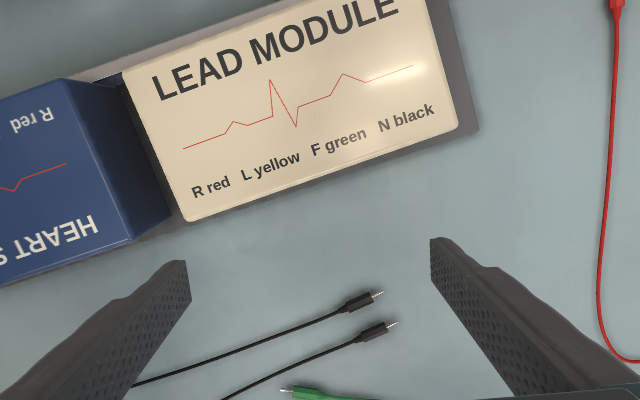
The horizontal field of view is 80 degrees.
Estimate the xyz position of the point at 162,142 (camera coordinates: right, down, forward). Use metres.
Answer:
(-0.115, -0.042, 0.280)

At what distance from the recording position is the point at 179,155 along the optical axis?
0.925ft

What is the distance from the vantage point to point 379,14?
10.42 inches

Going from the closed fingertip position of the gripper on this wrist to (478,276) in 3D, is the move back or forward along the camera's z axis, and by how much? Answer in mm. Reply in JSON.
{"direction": "back", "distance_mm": 57}

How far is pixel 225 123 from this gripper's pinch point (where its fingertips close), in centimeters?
13.4

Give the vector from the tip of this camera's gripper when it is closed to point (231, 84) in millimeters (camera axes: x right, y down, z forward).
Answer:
(-57, -120, 68)

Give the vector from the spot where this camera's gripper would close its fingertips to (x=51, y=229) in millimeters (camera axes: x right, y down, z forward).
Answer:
(-199, -15, 87)

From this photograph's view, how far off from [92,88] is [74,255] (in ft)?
0.43

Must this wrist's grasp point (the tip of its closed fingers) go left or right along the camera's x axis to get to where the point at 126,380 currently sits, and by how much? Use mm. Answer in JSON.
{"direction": "left", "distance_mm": 63}

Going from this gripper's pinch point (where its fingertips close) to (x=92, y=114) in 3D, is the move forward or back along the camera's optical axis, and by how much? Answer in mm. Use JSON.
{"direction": "forward", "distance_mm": 89}

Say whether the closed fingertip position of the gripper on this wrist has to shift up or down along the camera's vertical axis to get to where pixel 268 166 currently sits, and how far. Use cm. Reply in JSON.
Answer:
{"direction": "up", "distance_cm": 6.2}

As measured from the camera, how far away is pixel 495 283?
0.461ft

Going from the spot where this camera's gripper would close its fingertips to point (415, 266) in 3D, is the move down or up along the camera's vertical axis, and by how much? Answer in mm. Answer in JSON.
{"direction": "down", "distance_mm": 32}

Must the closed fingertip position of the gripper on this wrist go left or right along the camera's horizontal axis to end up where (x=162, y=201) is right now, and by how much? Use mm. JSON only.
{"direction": "left", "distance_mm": 143}

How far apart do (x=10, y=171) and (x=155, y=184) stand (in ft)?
0.35

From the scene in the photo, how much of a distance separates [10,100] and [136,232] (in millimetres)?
126

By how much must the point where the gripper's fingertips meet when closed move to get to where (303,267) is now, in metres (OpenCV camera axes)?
(-0.011, 0.033, 0.193)

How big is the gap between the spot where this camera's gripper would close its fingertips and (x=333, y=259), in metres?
0.20

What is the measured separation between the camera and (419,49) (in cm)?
26.9

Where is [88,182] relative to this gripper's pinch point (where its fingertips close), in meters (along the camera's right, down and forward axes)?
(-0.167, -0.051, 0.081)
